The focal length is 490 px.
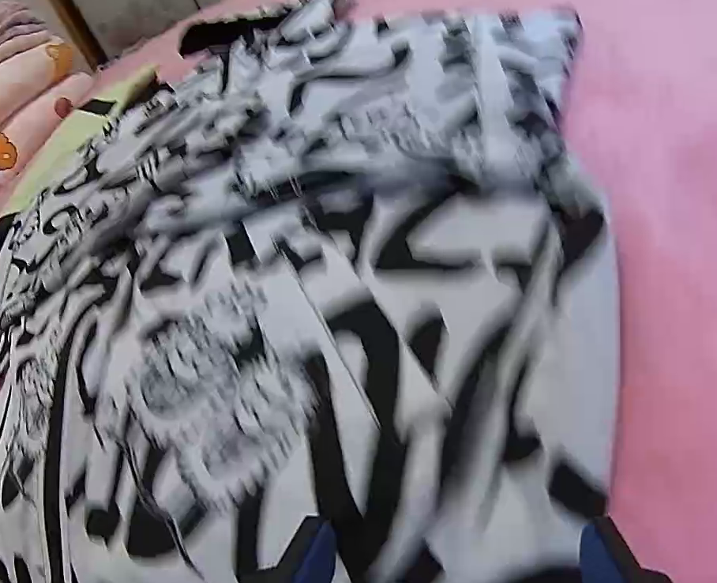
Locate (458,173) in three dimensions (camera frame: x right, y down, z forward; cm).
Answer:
(4.7, -6.0, 23.3)

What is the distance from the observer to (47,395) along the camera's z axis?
242mm

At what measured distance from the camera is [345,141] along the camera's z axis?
0.309 meters

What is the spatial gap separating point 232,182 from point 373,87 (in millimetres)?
130

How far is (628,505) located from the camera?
122 millimetres

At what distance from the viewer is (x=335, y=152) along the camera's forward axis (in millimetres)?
300

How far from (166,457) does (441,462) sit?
117 mm

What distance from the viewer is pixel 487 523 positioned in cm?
13.3

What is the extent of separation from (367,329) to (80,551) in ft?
0.564

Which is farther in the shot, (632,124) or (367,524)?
(632,124)

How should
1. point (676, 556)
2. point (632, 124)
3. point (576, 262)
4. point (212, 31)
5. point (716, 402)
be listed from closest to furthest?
point (676, 556) < point (716, 402) < point (576, 262) < point (632, 124) < point (212, 31)

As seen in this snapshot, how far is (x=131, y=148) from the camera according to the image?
0.463 meters

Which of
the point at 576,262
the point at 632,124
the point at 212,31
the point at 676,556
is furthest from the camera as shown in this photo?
the point at 212,31

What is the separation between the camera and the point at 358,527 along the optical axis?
0.139m

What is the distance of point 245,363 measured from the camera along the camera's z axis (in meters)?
0.200

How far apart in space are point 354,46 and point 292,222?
0.289 meters

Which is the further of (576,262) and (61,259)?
(61,259)

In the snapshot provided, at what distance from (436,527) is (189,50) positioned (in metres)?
0.697

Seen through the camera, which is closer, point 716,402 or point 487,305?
point 716,402

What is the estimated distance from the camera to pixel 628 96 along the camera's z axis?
0.253 metres

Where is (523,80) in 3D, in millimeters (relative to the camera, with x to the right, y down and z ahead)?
(95, -138, 273)

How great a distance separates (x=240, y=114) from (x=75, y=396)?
10.17 inches

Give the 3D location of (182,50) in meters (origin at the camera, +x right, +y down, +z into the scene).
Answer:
(-0.267, -0.358, 0.613)
